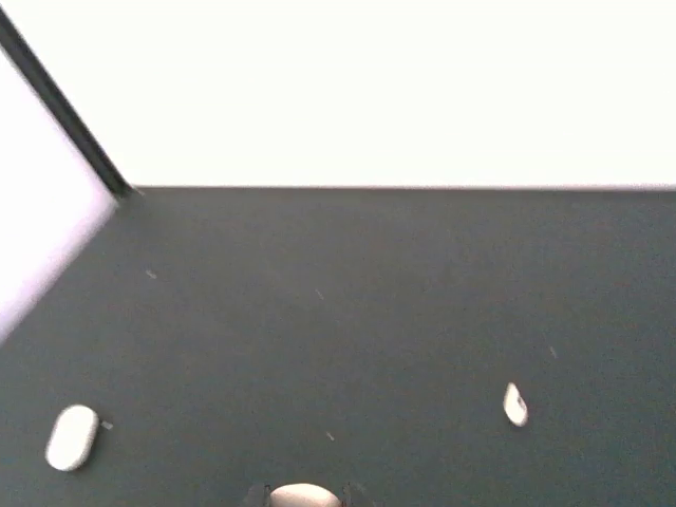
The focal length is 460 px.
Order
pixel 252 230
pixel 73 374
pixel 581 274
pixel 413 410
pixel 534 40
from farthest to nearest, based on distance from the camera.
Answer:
pixel 252 230
pixel 73 374
pixel 581 274
pixel 534 40
pixel 413 410

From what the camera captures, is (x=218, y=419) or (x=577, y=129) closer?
(x=218, y=419)

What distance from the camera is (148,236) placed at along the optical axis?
713mm

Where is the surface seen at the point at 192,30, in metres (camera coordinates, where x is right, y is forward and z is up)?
(-0.180, 0.550, 0.277)

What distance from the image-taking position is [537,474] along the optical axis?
36.5 cm

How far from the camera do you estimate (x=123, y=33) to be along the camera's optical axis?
1.926 ft

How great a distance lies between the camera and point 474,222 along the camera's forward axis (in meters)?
0.565

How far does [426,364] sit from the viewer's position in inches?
17.71

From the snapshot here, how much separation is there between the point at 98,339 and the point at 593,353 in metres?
0.566

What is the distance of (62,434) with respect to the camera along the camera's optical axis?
0.463 meters

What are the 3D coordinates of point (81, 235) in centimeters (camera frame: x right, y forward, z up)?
(-47.5, 80.5, 3.4)

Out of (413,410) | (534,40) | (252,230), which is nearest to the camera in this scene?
(413,410)

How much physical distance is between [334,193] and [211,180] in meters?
0.231

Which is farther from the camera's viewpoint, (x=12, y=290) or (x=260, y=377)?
(x=12, y=290)

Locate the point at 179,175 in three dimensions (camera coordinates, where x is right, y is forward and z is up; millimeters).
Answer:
(-280, 782, 137)

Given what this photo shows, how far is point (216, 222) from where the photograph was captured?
27.34 inches

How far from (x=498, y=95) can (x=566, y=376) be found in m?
0.291

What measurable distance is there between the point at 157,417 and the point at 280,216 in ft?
1.043

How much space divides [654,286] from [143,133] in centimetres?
71.3

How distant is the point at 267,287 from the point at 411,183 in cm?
24.1

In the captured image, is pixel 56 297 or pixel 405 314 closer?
pixel 405 314

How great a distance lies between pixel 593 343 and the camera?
42.8 centimetres

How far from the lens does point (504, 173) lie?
57.8cm
